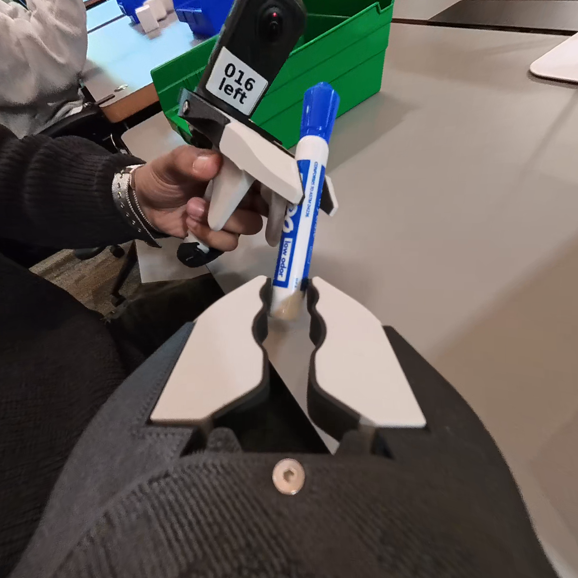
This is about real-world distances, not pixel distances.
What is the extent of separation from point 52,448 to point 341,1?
0.610 meters

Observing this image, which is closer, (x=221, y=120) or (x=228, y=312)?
(x=228, y=312)

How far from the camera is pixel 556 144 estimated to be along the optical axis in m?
0.269

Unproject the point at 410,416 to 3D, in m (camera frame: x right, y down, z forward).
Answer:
(0.030, 0.032, 0.065)

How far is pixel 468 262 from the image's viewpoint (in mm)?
222

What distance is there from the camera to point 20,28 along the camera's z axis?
626 mm

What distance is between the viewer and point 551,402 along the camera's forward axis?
0.158 metres

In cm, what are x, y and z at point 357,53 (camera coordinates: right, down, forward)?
(8.8, -30.3, 34.5)

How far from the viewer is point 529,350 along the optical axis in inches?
6.94

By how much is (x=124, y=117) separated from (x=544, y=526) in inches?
32.62

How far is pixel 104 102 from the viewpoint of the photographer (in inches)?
22.59

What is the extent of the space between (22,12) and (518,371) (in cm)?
118.1

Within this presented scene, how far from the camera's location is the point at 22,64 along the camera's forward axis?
64.3cm

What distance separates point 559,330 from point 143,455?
9.79 inches

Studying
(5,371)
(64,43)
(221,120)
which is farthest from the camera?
(64,43)

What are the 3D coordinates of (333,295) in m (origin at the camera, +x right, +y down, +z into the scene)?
(0.019, 0.003, 0.113)

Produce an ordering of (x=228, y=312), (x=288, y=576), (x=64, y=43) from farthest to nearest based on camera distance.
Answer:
(x=64, y=43) > (x=228, y=312) > (x=288, y=576)

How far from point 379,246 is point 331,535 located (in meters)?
0.240

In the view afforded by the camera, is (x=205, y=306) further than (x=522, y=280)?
Yes

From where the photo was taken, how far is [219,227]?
15.7 centimetres

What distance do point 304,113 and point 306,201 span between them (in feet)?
0.145

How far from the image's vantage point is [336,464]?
2.04 inches

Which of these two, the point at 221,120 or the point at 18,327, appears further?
the point at 18,327
